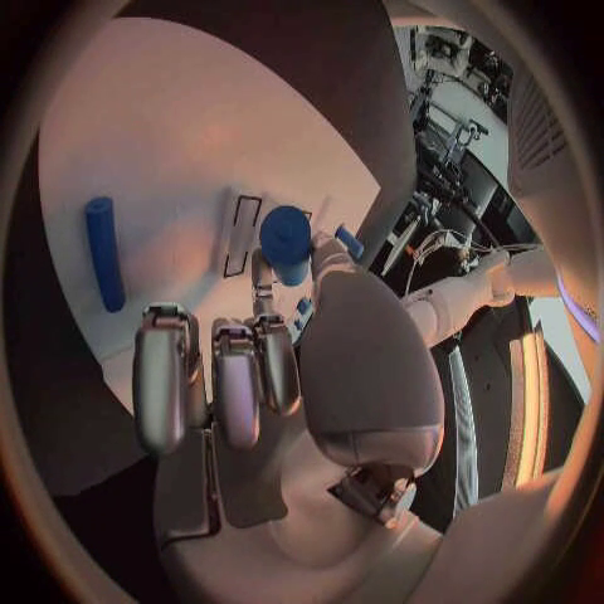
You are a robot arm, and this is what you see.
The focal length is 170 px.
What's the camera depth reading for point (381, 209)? 344mm
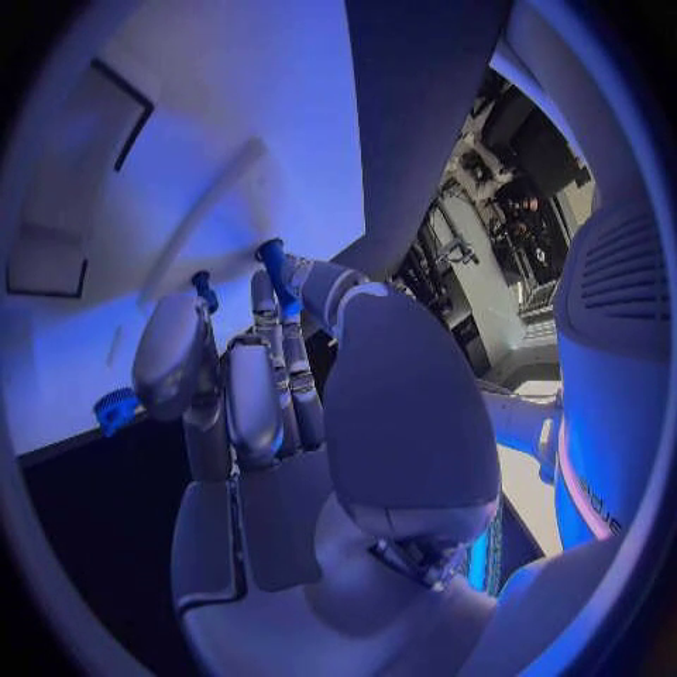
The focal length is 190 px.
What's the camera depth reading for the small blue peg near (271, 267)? 115mm
